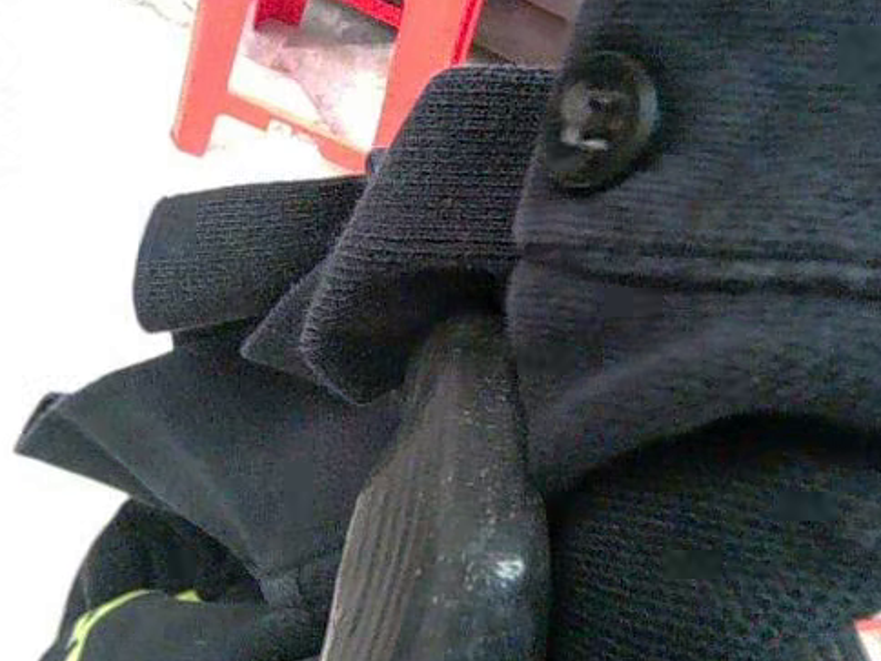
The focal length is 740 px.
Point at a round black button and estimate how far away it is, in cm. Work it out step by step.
Pixel: (603, 124)
Edges: (588, 189), (617, 54)
Span in the image = √((617 − 588)² + (189 − 54)²) = 138 px
Real span ≈ 1.1 cm
Distance from the camera = focal length × real span / span in the image = 740 × 1.1 / 138 = 5.9 cm
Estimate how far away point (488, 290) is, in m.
0.080
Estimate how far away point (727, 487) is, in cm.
5.5
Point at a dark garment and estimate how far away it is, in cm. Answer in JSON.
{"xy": [825, 261], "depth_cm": 5.3}
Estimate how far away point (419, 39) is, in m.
0.761
